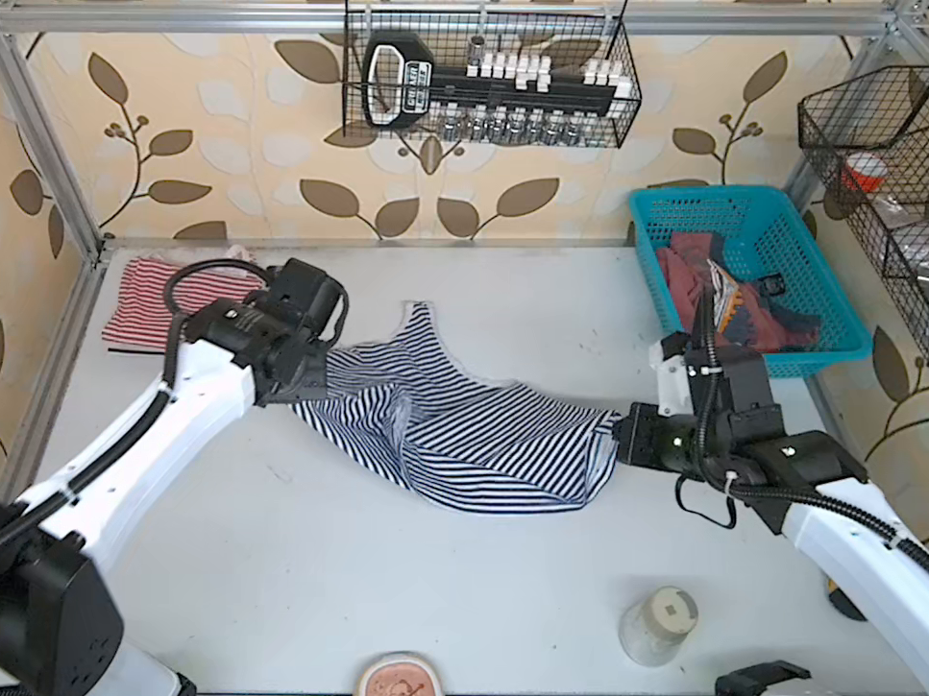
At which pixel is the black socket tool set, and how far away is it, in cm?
(496, 97), 84.8 cm
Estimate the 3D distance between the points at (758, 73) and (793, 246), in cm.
28.5
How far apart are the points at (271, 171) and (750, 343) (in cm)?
78.6
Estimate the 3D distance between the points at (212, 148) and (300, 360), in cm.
60.7
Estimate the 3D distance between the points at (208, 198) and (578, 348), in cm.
65.3
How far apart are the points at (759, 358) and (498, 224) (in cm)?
65.9
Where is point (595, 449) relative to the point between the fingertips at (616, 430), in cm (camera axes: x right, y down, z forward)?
-2.1, 2.5, 1.1
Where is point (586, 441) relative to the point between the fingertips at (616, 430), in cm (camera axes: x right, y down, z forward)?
-3.0, 1.6, 1.8
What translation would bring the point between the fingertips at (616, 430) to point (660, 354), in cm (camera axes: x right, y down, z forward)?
2.7, -9.3, -6.5
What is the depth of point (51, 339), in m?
1.163
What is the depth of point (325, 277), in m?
0.661
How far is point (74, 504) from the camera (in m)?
0.450
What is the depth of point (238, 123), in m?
1.079
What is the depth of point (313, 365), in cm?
75.3
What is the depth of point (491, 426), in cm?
95.7
